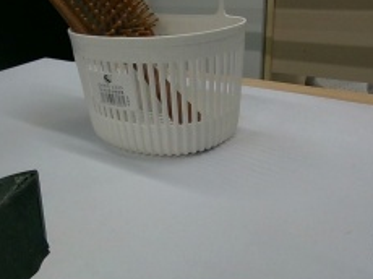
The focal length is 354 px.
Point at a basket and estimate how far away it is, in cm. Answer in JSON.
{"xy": [162, 88], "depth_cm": 27.1}
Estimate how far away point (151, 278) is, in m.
0.190
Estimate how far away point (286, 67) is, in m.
1.481
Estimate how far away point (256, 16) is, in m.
1.413
